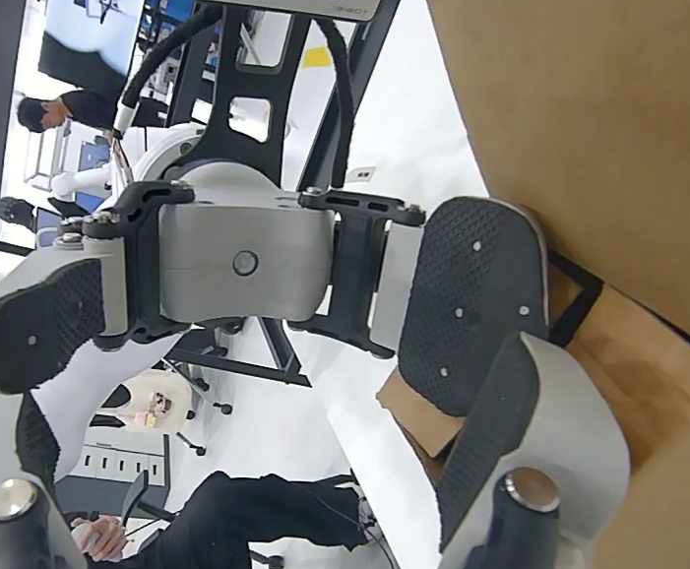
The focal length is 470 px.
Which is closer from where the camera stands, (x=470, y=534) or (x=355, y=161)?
(x=470, y=534)

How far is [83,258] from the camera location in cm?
10.9

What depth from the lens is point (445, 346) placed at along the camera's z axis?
14.0 cm

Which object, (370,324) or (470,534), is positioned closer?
(470,534)

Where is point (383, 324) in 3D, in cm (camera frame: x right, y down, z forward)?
(1.1, 1.5, 15.7)

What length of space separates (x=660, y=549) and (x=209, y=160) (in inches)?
7.92

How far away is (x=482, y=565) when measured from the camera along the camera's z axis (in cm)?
6.7

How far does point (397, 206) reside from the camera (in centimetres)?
15.4

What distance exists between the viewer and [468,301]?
13.4cm

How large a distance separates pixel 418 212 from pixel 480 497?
0.297ft

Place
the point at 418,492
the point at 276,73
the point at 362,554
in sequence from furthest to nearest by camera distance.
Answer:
the point at 362,554, the point at 418,492, the point at 276,73

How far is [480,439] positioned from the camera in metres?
0.090

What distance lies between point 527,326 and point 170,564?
3.259 feet

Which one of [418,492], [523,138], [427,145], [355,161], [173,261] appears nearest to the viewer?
[523,138]

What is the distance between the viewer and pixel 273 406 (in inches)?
71.26

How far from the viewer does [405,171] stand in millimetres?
370

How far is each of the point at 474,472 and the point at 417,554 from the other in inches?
7.98

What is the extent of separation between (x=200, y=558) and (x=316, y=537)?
228 millimetres

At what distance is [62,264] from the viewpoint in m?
0.102

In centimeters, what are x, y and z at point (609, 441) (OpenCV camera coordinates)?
(4.3, 2.6, 8.2)

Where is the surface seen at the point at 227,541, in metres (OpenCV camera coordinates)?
(-0.222, 0.493, 0.850)

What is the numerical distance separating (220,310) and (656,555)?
14.0 centimetres

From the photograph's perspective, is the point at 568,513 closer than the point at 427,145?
Yes
